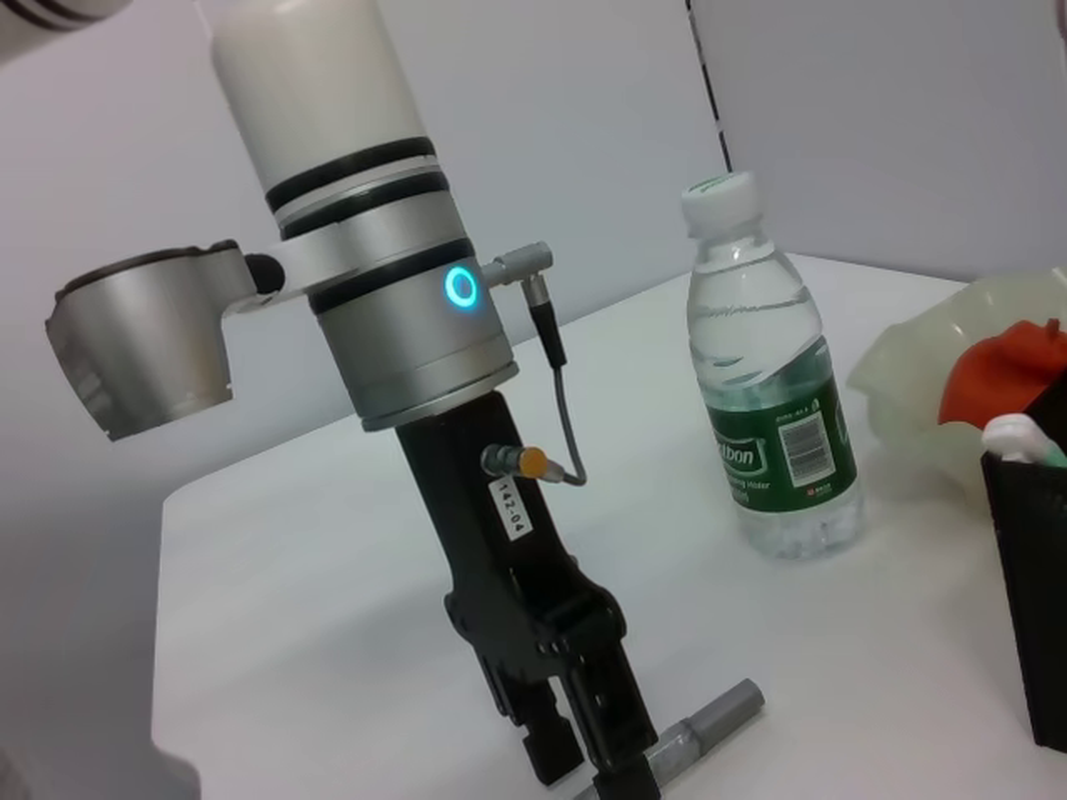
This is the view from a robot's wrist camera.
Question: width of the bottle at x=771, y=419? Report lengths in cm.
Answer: 5.9 centimetres

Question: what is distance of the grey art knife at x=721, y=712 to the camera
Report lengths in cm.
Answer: 38.2 centimetres

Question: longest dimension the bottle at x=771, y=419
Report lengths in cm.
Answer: 18.0 centimetres

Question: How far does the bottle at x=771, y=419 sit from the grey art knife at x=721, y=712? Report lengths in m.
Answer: 0.132 metres

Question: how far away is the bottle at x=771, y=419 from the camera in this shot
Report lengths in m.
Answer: 0.447 metres

